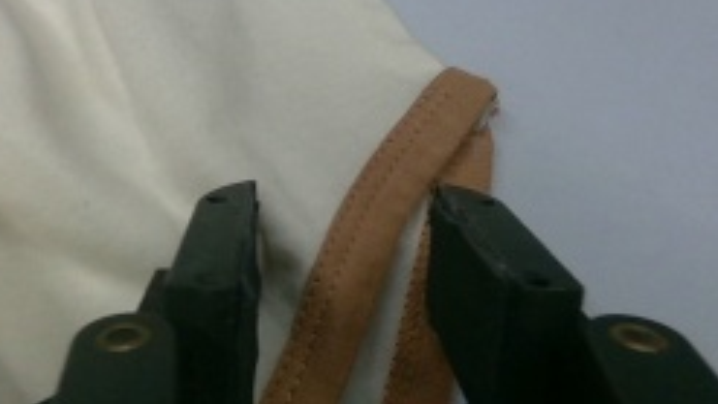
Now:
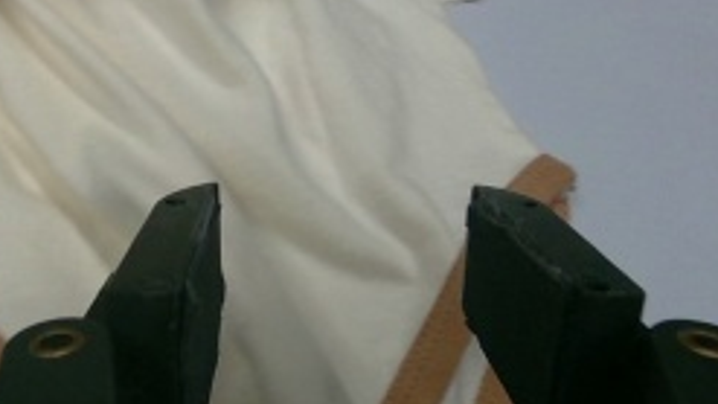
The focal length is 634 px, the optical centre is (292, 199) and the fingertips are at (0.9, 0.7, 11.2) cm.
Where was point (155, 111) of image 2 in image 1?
out of view
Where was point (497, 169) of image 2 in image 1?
[384, 100]
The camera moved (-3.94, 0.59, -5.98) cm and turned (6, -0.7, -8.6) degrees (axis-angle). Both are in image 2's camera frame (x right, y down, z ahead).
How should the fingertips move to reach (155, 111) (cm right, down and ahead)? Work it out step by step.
In image 1: out of view, so can't triangulate
Depth ≈ 18.0 cm
Right of the camera = (x - centre x) × depth / focal length = (155 - 292) × 18.0 / 634 = -3.9 cm
Down from the camera = (y - centre y) × depth / focal length = (111 - 199) × 18.0 / 634 = -2.5 cm
From the fingertips = (right, down, depth) - fingertips = (-3.9, -2.5, 18.0) - (0.9, 0.7, 11.2) = (-4.8, -3.2, 6.8) cm
Would the fingertips close on that exact spot? no
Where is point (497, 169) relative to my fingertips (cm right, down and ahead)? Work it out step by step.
In image 1: (384, 100)
Lens distortion: small
Corrected for the turn = (384, 100) rotated by (-6, 0.7, 8.6) degrees = (400, 182)
Parallax in x = 400 - 497 = -97 px
Pixels from centre = 400 - 292 = 108 px
Depth = (focal length × move right - pixels from centre × move ahead) / parallax = (634 × (-3.94) - 108 × (-5.98)) / (-97) = (-2497.96 - (-645.84)) / (-97) = -1852.12 / (-97) = 19.1 cm
Right of the camera = (x - centre x) × depth / focal length = (497 - 292) × 19.1 / 634 = 6.2 cm
Down from the camera = (y - centre y) × depth / focal length = (169 - 199) × 19.1 / 634 = -0.9 cm
From the fingertips = (right, down, depth) - fingertips = (6.2, -0.9, 19.1) - (0.9, 0.7, 11.2) = (5.3, -1.6, 7.9) cm
Would the fingertips close on that exact spot? no
